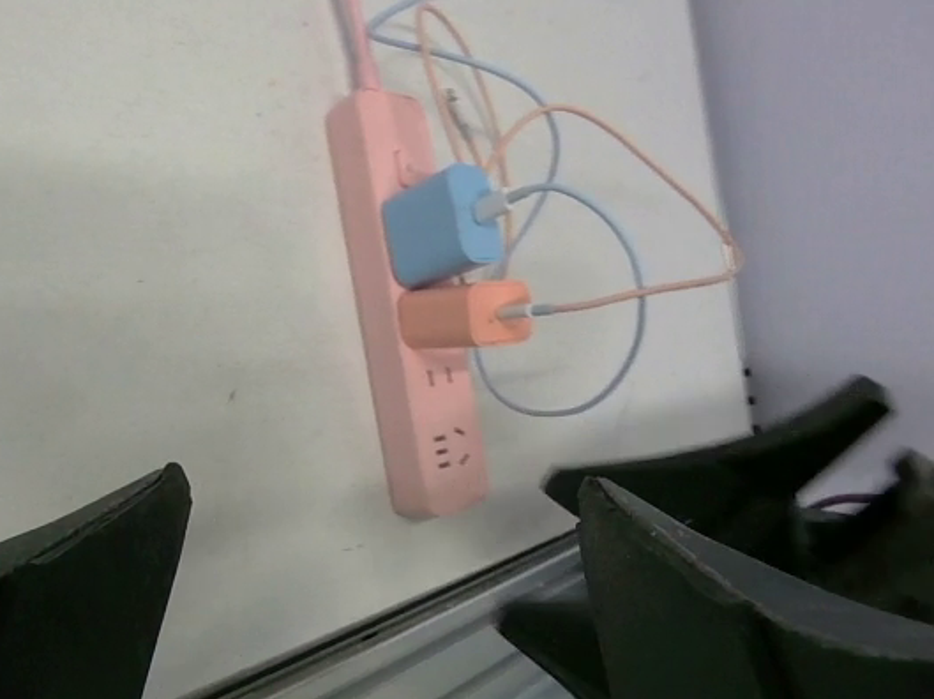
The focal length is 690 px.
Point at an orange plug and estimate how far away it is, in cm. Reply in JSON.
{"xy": [449, 315], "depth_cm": 29.2}
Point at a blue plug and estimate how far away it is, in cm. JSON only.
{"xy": [436, 239], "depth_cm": 29.2}
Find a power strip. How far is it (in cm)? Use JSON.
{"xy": [378, 133], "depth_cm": 31.5}
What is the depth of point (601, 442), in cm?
47.4
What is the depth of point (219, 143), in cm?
29.0
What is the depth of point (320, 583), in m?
0.30
